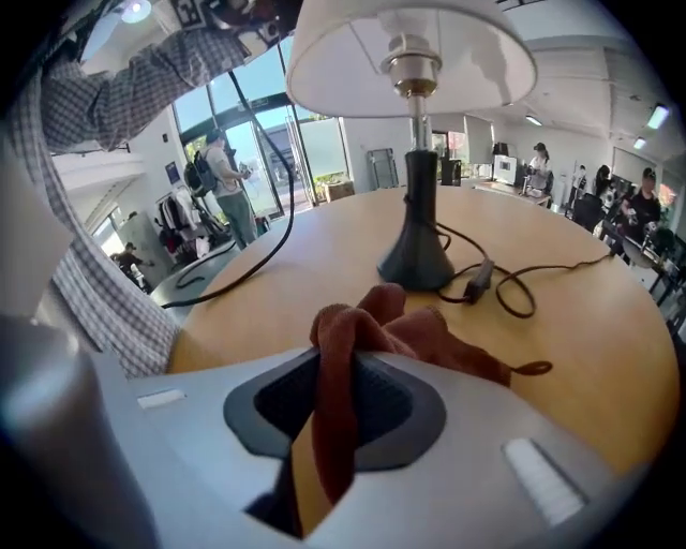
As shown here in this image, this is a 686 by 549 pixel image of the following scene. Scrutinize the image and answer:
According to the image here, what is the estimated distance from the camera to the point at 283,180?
10.885 feet

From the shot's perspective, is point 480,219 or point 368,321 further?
point 480,219

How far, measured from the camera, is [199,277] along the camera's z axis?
2.020 m

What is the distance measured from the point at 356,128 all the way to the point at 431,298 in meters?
3.898

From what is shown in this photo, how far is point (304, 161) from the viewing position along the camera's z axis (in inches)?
122.18

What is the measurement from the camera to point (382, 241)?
0.257 m

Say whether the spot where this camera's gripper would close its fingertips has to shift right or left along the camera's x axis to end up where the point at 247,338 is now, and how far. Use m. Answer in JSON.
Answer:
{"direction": "left", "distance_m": 0.090}

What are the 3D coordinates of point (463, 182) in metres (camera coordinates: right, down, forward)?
(3.251, -2.295, 3.357)

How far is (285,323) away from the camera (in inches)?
6.15

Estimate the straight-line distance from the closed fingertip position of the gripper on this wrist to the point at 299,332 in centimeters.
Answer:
4.9

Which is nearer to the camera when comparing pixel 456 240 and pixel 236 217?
pixel 456 240

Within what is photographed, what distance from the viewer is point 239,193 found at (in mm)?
1591

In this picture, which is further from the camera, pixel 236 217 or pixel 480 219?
pixel 236 217

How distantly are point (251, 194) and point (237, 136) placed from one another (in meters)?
1.329

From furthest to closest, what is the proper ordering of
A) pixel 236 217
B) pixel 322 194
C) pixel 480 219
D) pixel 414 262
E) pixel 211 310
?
pixel 322 194 > pixel 236 217 > pixel 480 219 > pixel 211 310 > pixel 414 262

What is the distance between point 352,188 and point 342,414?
369.3 centimetres

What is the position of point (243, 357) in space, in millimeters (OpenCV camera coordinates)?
(-91, 83, 128)

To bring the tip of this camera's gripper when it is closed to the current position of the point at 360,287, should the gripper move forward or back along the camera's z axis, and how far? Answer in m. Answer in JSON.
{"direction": "forward", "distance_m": 0.072}

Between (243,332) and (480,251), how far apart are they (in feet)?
1.024

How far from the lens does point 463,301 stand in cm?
13.4

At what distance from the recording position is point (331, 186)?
3.164 meters

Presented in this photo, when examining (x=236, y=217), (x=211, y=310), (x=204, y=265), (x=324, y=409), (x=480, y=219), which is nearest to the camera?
(x=324, y=409)

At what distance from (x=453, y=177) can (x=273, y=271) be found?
14.870 ft

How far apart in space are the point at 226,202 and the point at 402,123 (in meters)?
3.817

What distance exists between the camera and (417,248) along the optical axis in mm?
153

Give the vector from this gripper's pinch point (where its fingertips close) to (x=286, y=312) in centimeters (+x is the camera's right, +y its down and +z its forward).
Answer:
(-5.2, -0.6, 6.2)

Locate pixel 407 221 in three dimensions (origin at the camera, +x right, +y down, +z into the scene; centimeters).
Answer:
(6.8, -4.9, 15.2)
